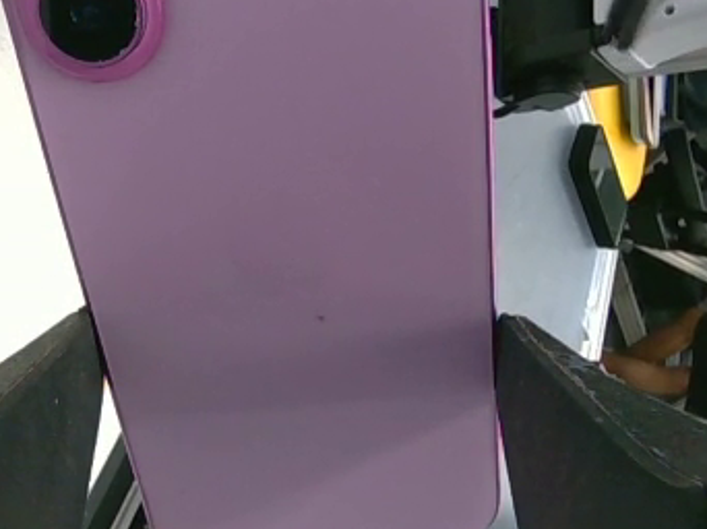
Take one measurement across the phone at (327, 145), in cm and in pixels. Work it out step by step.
Physical span ≈ 7.0 cm
Opposite edges: (51, 178), (489, 127)
Apparent span = √((489 - 51)² + (178 - 127)²) = 441 px
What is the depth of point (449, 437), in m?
0.148
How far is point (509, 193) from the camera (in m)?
0.742
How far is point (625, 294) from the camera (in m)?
3.071
